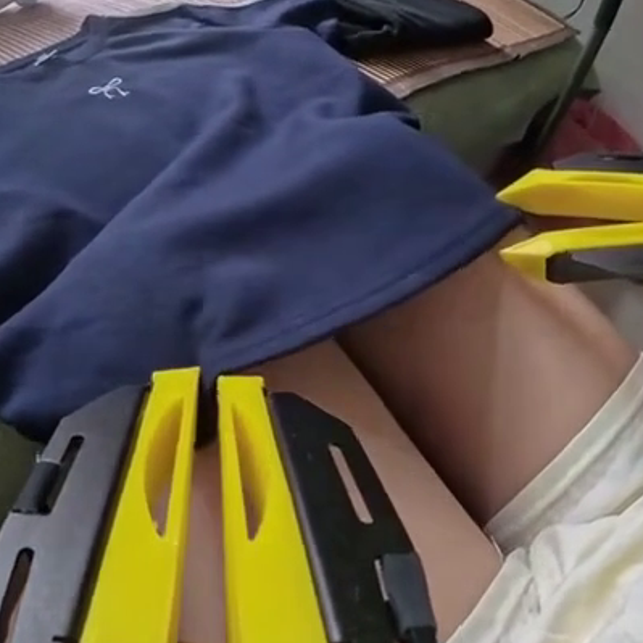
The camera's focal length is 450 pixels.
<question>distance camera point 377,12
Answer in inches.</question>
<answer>28.0</answer>
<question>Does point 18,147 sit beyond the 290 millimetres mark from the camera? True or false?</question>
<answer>true</answer>
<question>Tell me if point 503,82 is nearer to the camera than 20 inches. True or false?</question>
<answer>false</answer>
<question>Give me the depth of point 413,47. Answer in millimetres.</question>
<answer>760</answer>
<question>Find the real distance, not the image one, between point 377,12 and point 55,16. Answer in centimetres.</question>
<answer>62.6</answer>
